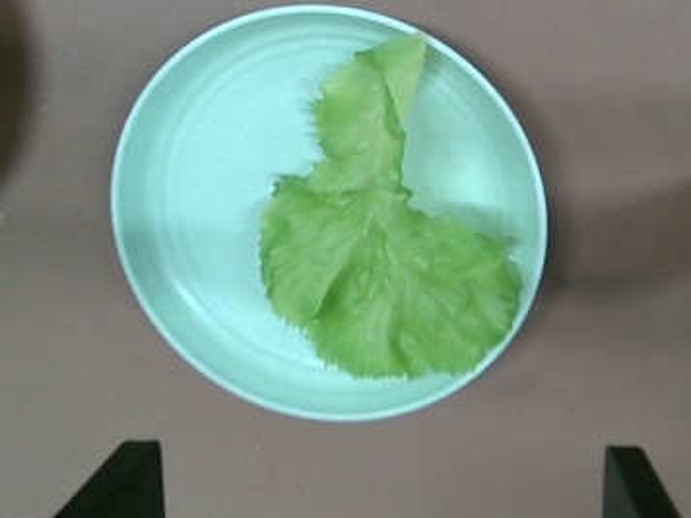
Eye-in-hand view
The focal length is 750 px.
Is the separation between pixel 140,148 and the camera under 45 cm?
Yep
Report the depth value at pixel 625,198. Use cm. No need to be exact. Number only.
34
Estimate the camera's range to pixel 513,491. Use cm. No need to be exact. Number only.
41
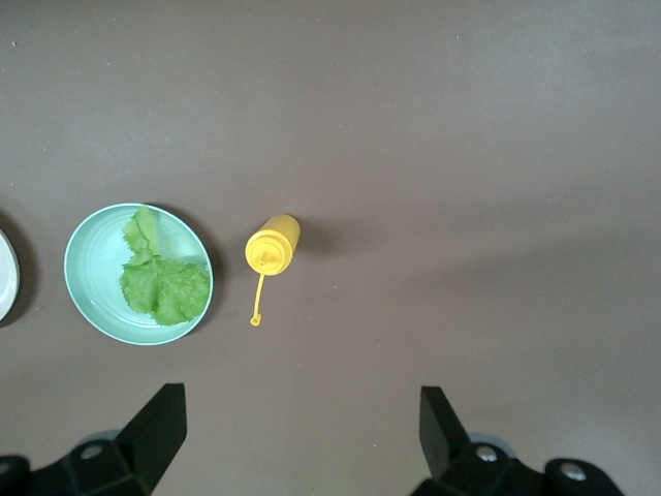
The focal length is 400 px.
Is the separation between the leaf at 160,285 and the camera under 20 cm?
Nope
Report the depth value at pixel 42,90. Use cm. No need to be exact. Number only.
51
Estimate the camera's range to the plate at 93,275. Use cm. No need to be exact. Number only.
55
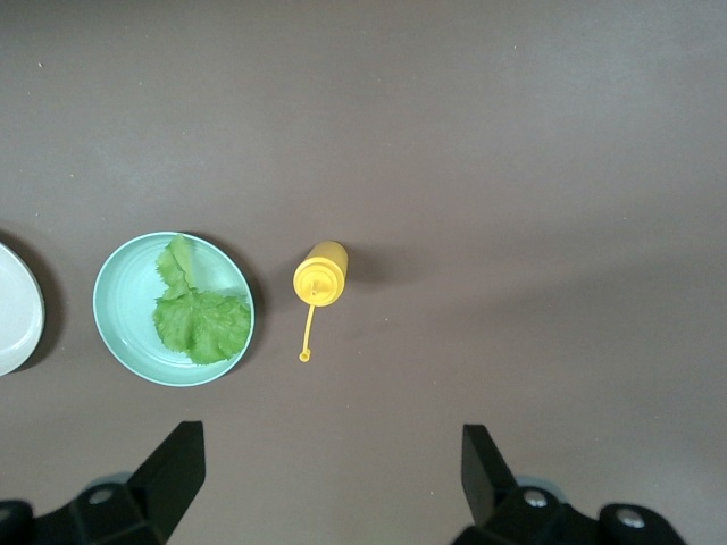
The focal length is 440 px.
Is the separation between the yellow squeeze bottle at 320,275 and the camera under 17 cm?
Nope
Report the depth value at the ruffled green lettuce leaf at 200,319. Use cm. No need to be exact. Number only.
55
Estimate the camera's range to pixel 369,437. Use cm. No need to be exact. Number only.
60
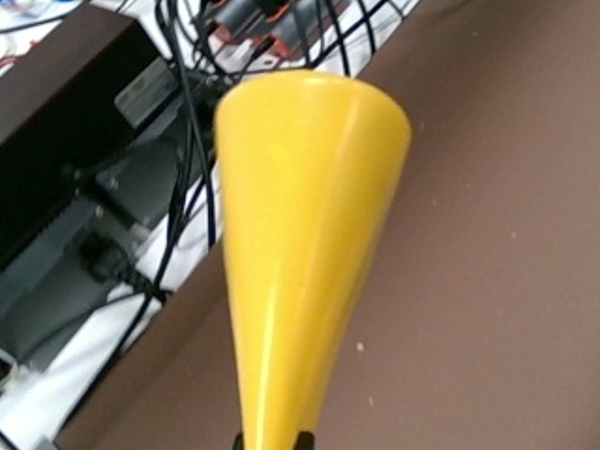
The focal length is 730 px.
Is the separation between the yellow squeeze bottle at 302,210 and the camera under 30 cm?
Yep
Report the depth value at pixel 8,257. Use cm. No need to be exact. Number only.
52
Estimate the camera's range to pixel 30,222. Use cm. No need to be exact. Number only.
52
